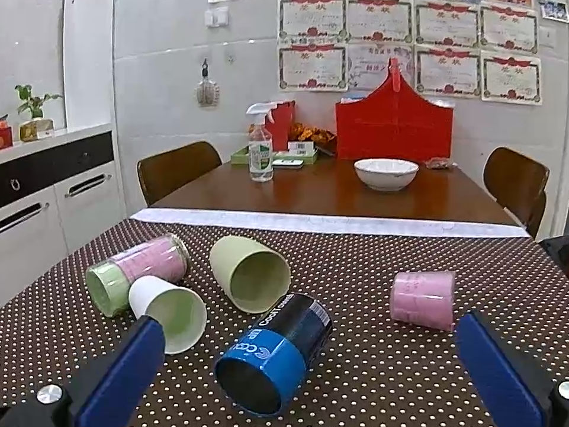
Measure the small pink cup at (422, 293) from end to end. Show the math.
Real size ≈ 5.8 cm
Edges: (421, 325), (423, 271)
Size in the image = √((423 - 421)² + (325 - 271)²) = 54 px
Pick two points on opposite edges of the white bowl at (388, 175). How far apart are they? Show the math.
Real size ≈ 14.6 cm
Edges: (357, 175), (415, 175)
Size in the image = 415 - 357 = 58 px
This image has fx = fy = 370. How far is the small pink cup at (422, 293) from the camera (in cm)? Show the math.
Depth = focal length × real size / size in the image = 370 × 5.8 / 54 = 39.7 cm
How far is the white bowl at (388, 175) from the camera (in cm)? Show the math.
Depth = focal length × real size / size in the image = 370 × 14.6 / 58 = 93.1 cm
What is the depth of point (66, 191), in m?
1.277
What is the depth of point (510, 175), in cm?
104.8
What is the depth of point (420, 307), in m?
0.365
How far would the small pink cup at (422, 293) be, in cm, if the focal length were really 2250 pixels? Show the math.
Depth = focal length × real size / size in the image = 2250 × 5.8 / 54 = 241.7 cm
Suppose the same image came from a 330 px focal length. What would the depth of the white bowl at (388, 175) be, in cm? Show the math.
Depth = focal length × real size / size in the image = 330 × 14.6 / 58 = 83.1 cm
